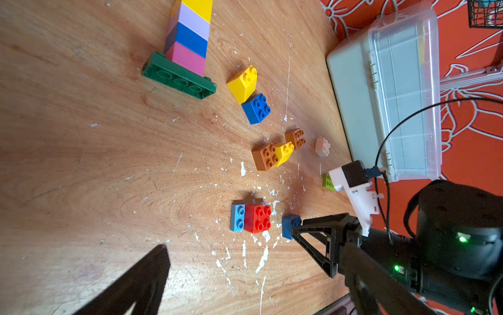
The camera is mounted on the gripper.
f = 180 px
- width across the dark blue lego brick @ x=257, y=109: 3.5 cm.
